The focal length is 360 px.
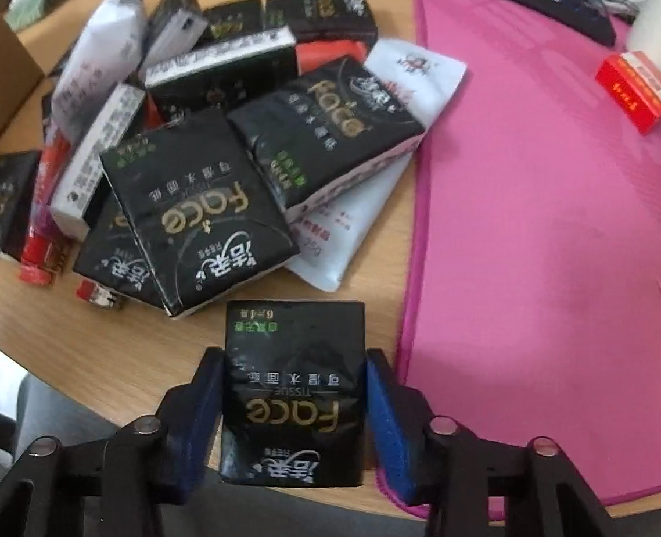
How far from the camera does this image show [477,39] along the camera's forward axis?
19.2cm

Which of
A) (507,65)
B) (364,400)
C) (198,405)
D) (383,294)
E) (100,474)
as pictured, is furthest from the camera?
(507,65)

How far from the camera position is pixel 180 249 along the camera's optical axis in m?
0.113

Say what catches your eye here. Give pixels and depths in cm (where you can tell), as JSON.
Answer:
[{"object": "red box", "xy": [637, 88]}, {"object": "pink mat", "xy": [552, 164], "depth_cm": 15.5}]

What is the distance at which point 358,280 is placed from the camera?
14.2 centimetres

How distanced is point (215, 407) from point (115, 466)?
4.3 centimetres

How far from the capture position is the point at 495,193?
0.486 feet

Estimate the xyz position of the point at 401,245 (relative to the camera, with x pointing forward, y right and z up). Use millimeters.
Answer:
(146, 30, 10)

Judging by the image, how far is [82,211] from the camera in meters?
0.123

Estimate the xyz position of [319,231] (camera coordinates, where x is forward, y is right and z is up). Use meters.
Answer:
(0.137, -0.004, 0.014)

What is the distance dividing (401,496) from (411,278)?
88 millimetres

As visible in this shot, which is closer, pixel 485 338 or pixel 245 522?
pixel 485 338

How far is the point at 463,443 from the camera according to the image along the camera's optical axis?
0.233 ft

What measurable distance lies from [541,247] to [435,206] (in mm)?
54

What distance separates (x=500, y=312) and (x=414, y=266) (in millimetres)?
41

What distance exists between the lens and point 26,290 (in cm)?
13.7

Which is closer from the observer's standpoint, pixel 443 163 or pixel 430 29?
pixel 443 163

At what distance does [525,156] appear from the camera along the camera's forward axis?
6.12 inches
